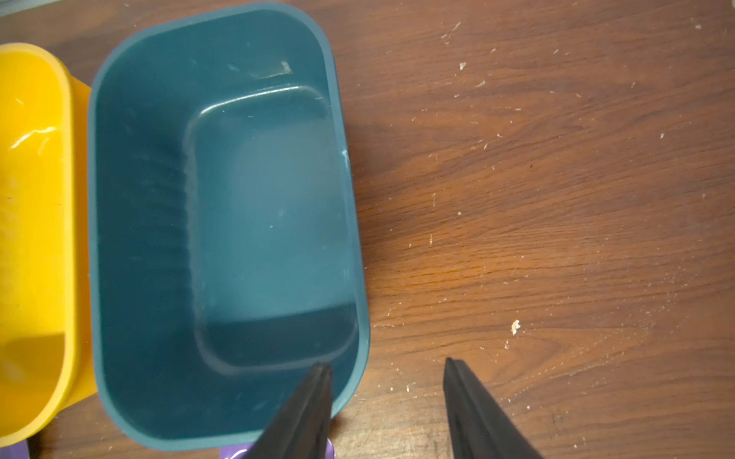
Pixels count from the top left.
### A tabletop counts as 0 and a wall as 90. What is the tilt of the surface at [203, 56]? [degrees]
79

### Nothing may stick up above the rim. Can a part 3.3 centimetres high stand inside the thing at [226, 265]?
yes

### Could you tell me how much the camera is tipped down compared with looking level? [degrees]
81

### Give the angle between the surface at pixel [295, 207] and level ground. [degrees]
1

